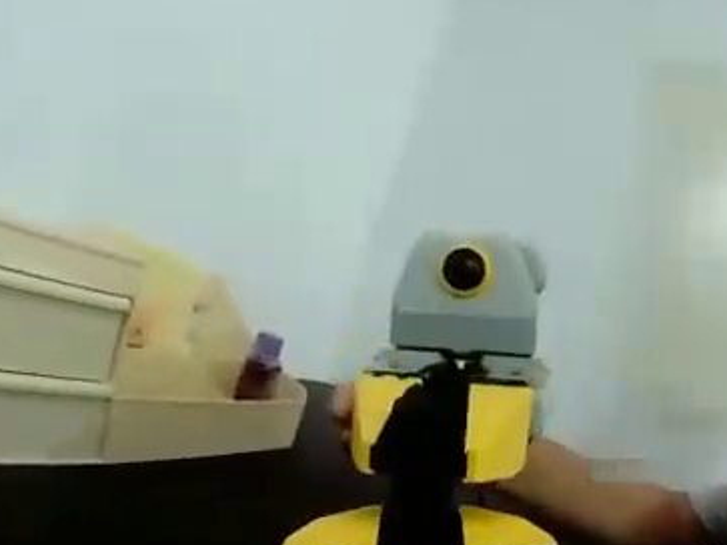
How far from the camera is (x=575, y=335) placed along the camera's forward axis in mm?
650

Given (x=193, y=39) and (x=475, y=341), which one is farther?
(x=193, y=39)

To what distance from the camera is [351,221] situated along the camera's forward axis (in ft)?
2.606

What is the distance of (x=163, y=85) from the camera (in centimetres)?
42.0

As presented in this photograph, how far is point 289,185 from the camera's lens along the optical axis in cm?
64.0

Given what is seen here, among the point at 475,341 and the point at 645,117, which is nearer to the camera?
the point at 475,341

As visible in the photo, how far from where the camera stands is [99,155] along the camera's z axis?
0.380 meters

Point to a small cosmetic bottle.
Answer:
(257, 369)

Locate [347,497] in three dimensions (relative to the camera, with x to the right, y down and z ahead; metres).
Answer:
(-0.018, 0.193, 0.331)

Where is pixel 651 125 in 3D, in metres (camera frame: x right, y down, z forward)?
(0.536, -0.301, 0.641)

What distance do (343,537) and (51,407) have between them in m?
0.230

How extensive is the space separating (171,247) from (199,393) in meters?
0.208

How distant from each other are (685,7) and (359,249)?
96.6 centimetres

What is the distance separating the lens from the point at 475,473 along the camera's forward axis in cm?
9.5

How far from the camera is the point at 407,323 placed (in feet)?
0.691

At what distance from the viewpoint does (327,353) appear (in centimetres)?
82.8

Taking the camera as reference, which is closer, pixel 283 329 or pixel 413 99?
pixel 283 329

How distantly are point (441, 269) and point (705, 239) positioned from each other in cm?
65.4
